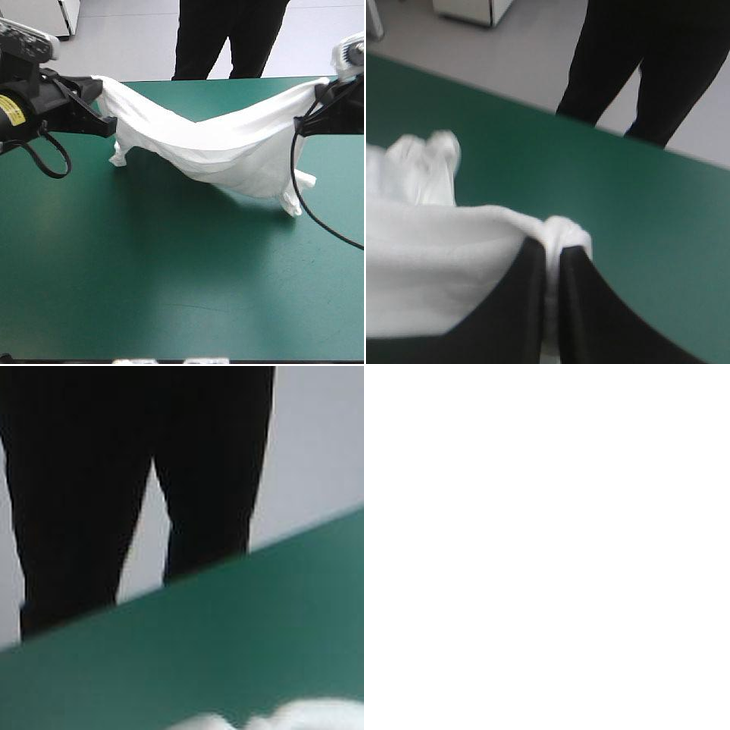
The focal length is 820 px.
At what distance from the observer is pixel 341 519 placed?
2.601ft

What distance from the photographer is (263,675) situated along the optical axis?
665 millimetres

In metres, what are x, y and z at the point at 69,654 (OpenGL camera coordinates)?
(-0.095, -0.091, -0.711)

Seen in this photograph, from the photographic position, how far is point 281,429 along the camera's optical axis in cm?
218.9

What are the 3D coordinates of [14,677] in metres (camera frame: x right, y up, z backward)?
(-0.138, -0.109, -0.701)

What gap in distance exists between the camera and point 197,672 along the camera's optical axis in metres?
0.677

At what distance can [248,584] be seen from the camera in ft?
2.439

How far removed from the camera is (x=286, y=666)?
0.669 metres

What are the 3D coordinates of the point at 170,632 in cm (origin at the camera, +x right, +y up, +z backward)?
(-1.0, -7.4, -71.4)

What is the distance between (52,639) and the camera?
0.726 meters

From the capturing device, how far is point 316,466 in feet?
6.775

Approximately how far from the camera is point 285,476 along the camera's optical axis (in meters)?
2.045

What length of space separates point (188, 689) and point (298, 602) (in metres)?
0.130
